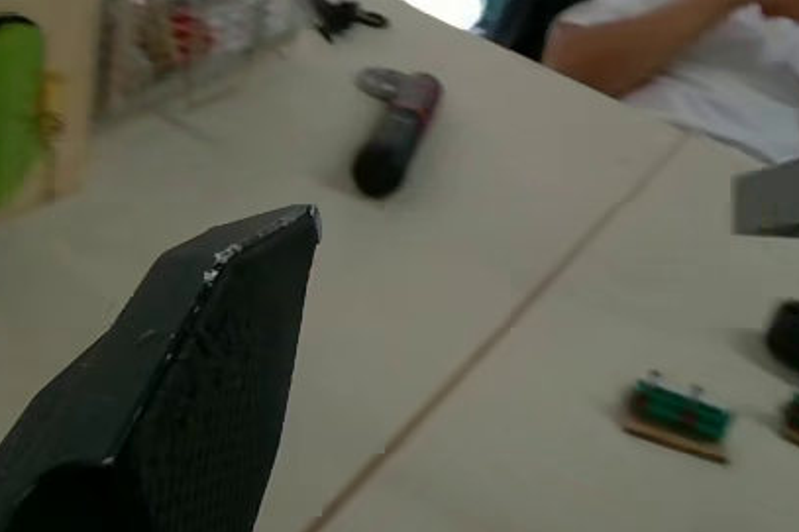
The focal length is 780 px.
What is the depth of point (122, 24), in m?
0.411
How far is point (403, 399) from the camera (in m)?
0.318
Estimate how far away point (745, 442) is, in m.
0.358
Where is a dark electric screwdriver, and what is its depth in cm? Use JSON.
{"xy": [381, 165], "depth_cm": 43.3}
